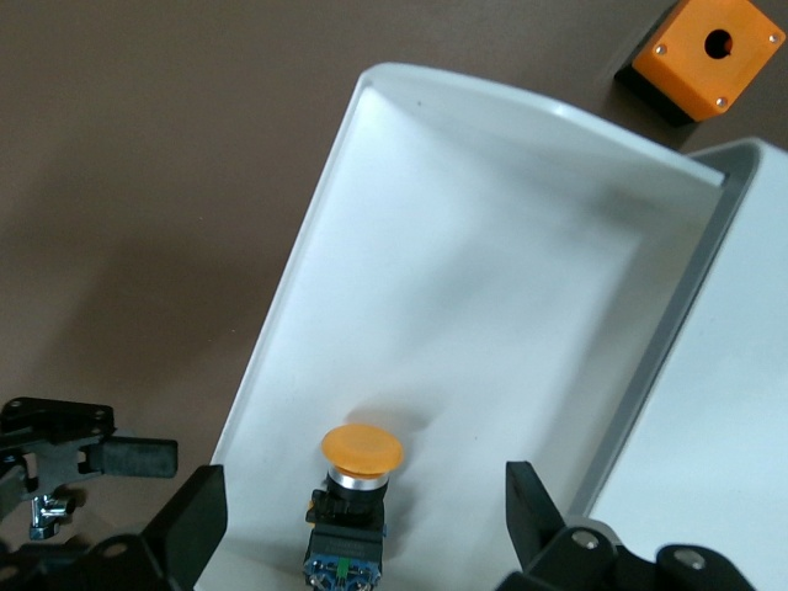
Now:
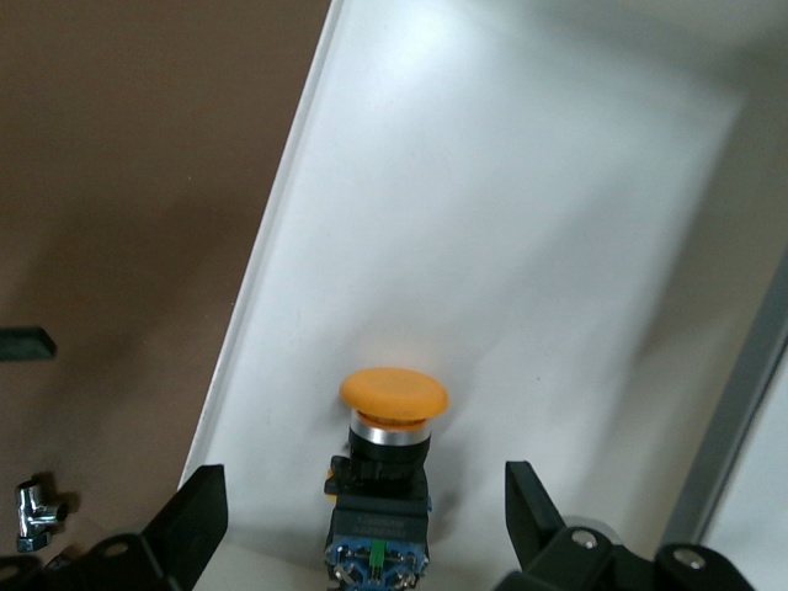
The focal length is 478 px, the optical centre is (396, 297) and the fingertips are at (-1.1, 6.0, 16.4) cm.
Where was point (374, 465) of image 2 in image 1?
[344, 503]
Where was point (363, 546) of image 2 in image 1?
[333, 561]
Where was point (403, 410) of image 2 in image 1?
[367, 465]
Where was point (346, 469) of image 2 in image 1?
[323, 502]
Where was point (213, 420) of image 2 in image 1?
[223, 456]
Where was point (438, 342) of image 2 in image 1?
[399, 408]
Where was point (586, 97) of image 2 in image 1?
[523, 229]
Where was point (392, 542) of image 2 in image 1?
[354, 560]
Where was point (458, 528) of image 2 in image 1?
[408, 549]
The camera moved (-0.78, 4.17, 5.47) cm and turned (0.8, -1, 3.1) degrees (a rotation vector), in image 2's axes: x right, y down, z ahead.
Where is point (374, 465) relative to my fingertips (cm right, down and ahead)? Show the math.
Same point in image 1: (344, 503)
Lens distortion: small
With the camera's turn undone = (344, 503) rotated by (-0.8, 1, -3.1) degrees = (364, 513)
Disparity in y = 513 - 465 = 48 px
Pixels from centre = 513 - 297 = 216 px
Depth = (focal length · move down - pixels from centre · move ahead) / disparity = (478 · 4.17 - 216 · 5.47) / 48 = (1993.26 - 1181.52) / 48 = 811.74 / 48 = 16.9 cm
Right of the camera = (x - centre x) · depth / focal length = (374 - 396) · 16.9 / 478 = -0.8 cm
Down from the camera = (y - centre y) · depth / focal length = (465 - 297) · 16.9 / 478 = 5.9 cm
Offset = (right, down, depth) - fingertips = (-0.8, 5.9, 16.9) - (-1.1, 6.0, 16.4) = (0.3, -0.1, 0.5) cm
Between the fingers? maybe
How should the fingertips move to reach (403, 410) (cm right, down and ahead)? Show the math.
Same point in image 1: (367, 465)
Lens distortion: small
With the camera's turn undone = (367, 465) rotated by (-0.8, 1, -3.1) degrees = (385, 474)
Disparity in y = 474 - 410 = 64 px
Pixels from centre = 474 - 297 = 177 px
Depth = (focal length · move down - pixels from centre · move ahead) / disparity = (478 · 4.17 - 177 · 5.47) / 64 = (1993.26 - 968.19) / 64 = 1025.07 / 64 = 16.0 cm
Right of the camera = (x - centre x) · depth / focal length = (403 - 396) · 16.0 / 478 = 0.2 cm
Down from the camera = (y - centre y) · depth / focal length = (410 - 297) · 16.0 / 478 = 3.8 cm
Offset = (right, down, depth) - fingertips = (0.2, 3.8, 16.0) - (-1.1, 6.0, 16.4) = (1.3, -2.2, -0.4) cm
Between the fingers? no
